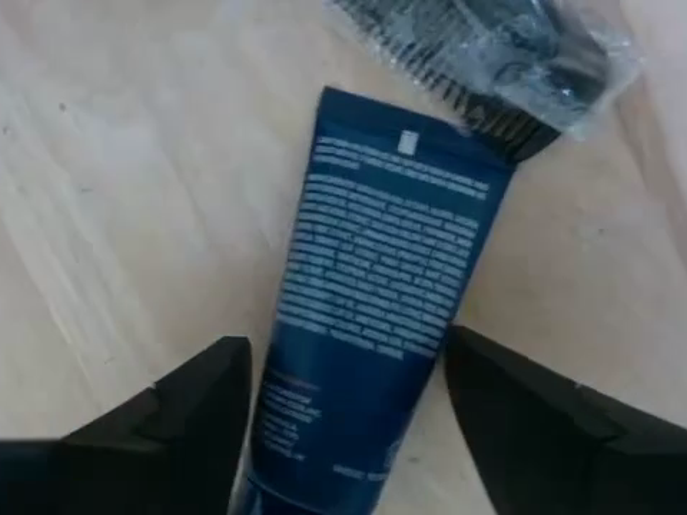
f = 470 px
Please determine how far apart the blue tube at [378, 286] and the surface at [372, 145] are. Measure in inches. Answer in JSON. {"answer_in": 1.1}
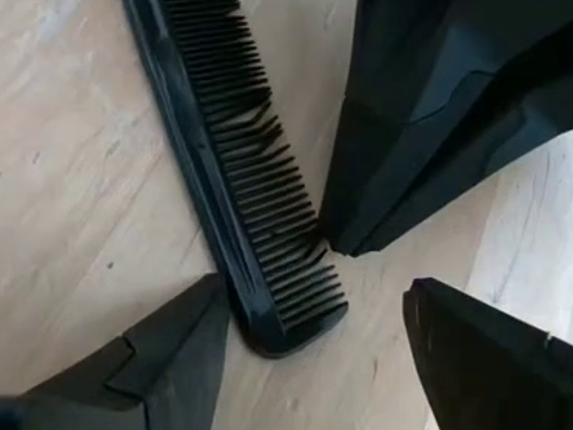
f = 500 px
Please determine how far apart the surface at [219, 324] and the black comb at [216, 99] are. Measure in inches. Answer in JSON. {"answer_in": 2.0}
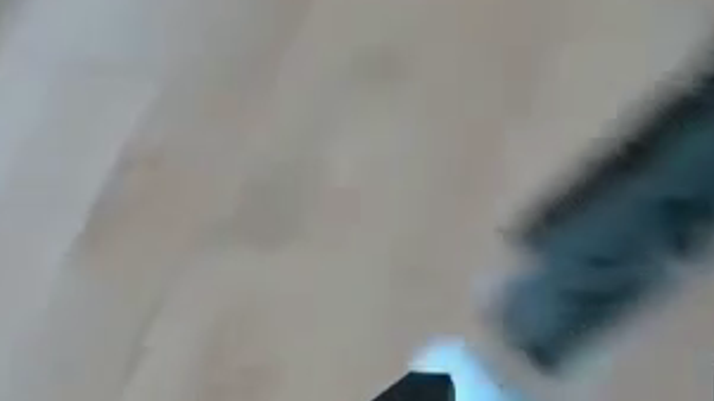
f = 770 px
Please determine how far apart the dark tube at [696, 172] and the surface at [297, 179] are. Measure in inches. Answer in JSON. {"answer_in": 5.0}
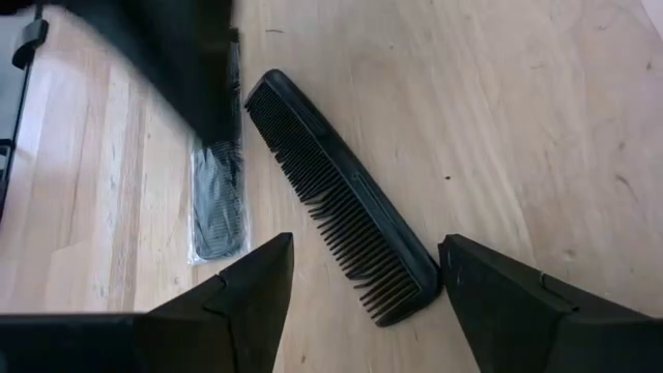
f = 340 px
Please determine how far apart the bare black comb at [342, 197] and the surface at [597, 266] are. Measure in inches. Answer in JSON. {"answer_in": 3.1}
